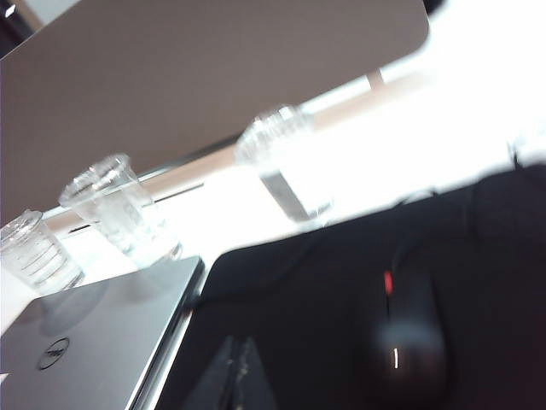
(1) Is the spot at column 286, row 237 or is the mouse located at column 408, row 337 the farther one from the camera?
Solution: the spot at column 286, row 237
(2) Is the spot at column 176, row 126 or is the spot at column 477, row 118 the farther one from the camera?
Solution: the spot at column 176, row 126
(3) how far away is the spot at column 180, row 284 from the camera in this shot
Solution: 17.3 inches
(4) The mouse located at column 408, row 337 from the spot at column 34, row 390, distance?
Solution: 15.4 inches
